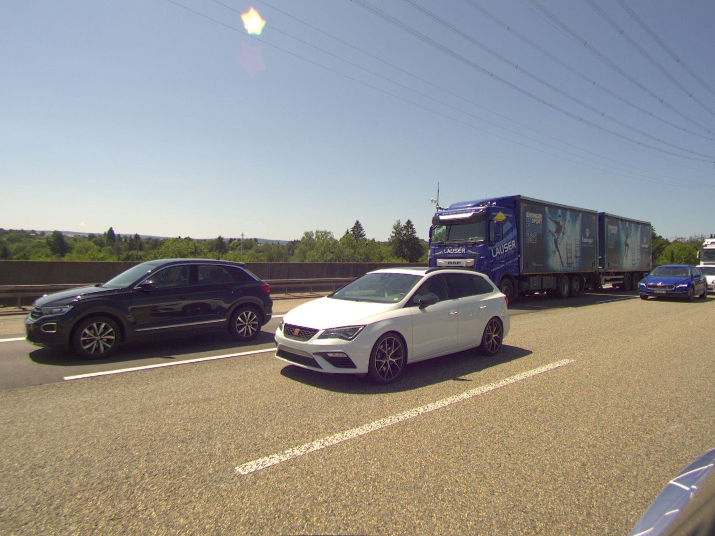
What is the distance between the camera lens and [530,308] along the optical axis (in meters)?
14.8

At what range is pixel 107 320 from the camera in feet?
21.8

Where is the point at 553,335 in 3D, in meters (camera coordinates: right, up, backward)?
(3.99, -1.34, -9.43)

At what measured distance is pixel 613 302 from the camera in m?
17.5

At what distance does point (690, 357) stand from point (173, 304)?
27.7 feet

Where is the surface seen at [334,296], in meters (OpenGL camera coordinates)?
(-0.36, -0.43, -6.94)

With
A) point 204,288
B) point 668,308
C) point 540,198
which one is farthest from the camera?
point 540,198

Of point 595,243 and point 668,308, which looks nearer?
point 668,308

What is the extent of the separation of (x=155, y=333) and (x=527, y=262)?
13.9 meters

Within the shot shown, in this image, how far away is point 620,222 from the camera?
23890mm

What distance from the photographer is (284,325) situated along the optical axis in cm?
595

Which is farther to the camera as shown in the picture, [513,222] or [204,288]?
[513,222]

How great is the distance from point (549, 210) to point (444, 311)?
1386 centimetres

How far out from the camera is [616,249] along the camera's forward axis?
77.1 ft

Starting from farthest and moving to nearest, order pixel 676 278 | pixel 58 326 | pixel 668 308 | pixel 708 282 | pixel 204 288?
pixel 708 282, pixel 676 278, pixel 668 308, pixel 204 288, pixel 58 326

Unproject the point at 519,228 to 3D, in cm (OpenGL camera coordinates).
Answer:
(595, 142, -1684)

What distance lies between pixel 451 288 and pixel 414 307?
38.5 inches

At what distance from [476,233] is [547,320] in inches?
259

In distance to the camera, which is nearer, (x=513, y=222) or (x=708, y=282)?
(x=513, y=222)

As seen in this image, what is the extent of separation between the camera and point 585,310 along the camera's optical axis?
48.0 ft

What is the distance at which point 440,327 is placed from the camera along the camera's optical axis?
6.33 m

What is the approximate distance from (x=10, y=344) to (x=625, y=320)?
1410 centimetres

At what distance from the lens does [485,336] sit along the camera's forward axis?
726cm
